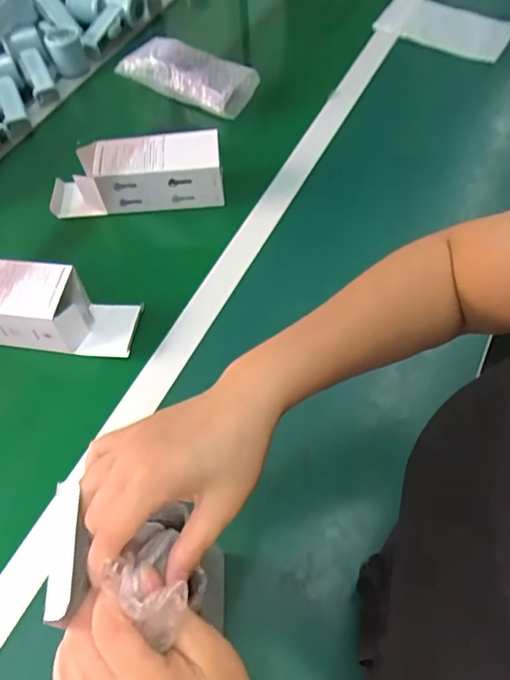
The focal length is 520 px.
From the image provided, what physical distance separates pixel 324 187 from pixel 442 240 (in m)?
0.545

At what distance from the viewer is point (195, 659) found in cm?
26.0

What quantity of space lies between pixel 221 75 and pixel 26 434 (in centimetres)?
59.3

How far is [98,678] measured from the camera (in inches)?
9.76

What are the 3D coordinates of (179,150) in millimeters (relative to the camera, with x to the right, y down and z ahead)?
(-99, -248, 685)

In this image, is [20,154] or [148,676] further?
[20,154]

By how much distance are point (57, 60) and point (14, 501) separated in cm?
73.6

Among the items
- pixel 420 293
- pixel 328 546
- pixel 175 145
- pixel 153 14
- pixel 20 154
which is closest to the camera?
pixel 420 293

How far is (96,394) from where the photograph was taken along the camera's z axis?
612mm

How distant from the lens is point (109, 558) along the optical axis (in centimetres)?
25.6

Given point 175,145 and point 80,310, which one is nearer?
point 80,310

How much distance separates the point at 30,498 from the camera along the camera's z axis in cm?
57.5

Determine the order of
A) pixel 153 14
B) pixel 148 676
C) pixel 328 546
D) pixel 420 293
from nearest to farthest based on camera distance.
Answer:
pixel 148 676, pixel 420 293, pixel 328 546, pixel 153 14

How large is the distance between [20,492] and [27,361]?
0.485 ft

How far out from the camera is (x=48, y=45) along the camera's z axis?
879 millimetres

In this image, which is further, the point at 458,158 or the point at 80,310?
the point at 458,158

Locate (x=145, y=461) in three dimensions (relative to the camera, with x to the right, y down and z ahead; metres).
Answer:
(-0.054, 0.061, 0.260)

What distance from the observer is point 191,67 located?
0.825 m

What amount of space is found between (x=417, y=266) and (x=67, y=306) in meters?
0.389

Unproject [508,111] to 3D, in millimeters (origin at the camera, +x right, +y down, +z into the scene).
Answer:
(528, -475, 1090)

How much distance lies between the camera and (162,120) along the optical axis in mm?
964

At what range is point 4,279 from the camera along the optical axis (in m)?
0.583

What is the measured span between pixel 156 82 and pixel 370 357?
0.701 metres
